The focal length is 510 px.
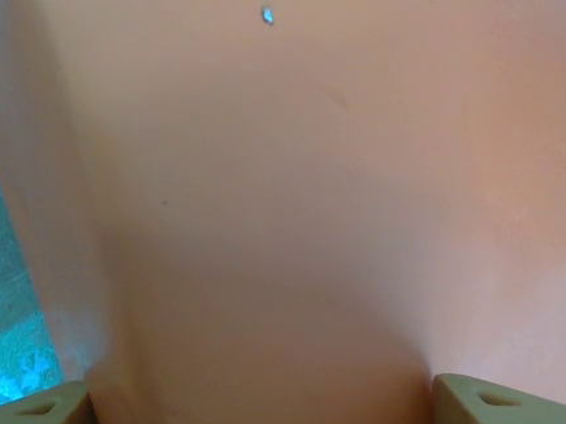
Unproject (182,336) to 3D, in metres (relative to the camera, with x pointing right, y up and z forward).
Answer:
(-0.017, -0.021, 0.083)

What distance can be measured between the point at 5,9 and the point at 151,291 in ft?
0.172

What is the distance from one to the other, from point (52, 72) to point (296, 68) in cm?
4.3

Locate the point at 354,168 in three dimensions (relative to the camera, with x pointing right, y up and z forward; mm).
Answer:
(14, 9, 101)

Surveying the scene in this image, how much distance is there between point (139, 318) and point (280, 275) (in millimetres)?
25

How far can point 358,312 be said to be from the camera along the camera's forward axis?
0.099 meters

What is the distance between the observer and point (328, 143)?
9.8 centimetres

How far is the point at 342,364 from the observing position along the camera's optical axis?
96 millimetres

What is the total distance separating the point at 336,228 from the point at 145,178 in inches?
1.46

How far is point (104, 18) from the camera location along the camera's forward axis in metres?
0.081

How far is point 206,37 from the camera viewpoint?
0.088 meters

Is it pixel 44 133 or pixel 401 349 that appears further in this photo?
pixel 401 349

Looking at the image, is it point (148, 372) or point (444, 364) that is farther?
point (444, 364)

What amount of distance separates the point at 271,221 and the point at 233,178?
0.010 meters

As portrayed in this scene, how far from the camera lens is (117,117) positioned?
81 mm

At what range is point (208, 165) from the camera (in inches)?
3.38

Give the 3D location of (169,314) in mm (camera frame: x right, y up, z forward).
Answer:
(-19, -17, 83)

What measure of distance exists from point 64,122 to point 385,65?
6.5cm

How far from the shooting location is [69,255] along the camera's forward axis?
0.283 ft

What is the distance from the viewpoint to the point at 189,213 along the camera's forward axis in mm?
84
